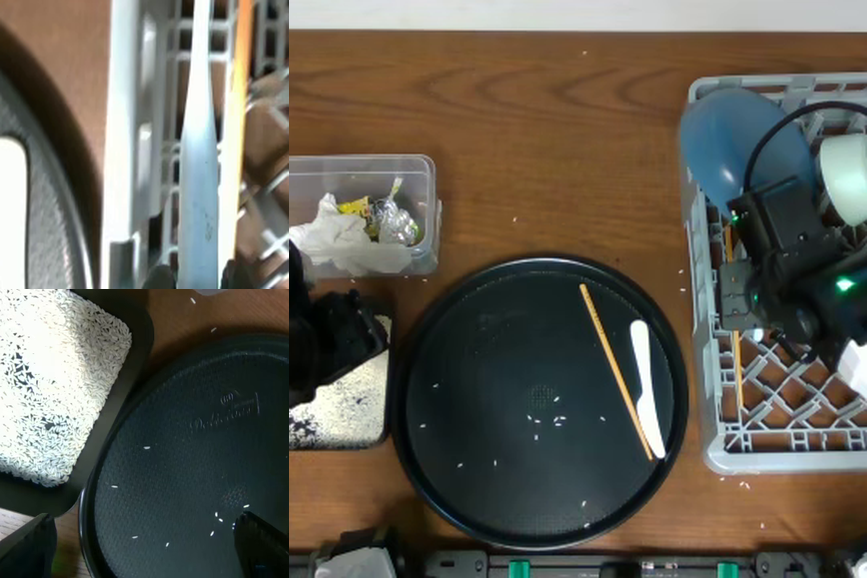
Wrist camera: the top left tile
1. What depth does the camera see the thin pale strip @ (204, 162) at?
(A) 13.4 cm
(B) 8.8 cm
B
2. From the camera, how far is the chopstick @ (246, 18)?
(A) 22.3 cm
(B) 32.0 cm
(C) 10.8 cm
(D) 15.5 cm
A
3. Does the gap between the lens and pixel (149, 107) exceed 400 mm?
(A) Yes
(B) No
B
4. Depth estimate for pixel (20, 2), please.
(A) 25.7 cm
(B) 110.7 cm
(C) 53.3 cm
A
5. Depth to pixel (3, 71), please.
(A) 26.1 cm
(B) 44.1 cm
A
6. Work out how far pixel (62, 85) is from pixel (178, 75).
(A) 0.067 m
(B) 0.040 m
A
